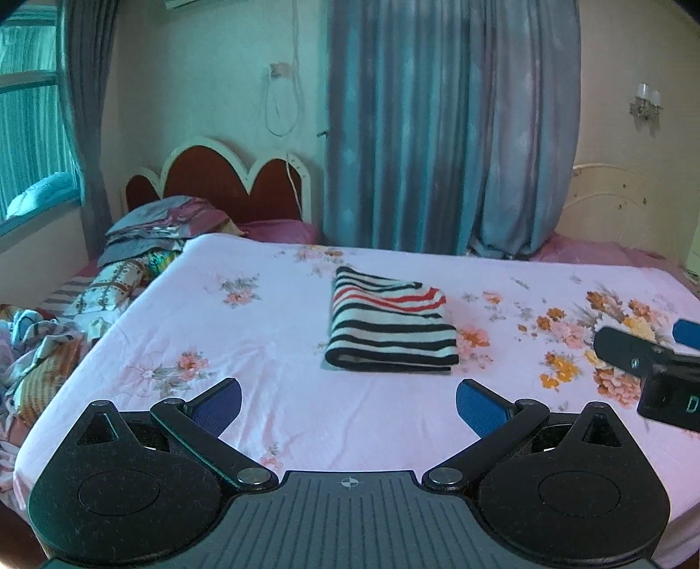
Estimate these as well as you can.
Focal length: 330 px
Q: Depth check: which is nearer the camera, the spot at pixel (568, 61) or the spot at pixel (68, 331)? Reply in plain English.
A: The spot at pixel (68, 331) is in front.
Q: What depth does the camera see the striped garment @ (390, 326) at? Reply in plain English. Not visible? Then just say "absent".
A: I'd estimate 0.570 metres.
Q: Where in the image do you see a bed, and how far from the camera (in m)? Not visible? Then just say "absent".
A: (280, 307), 0.675 metres
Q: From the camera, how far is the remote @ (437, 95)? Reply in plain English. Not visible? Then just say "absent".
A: absent
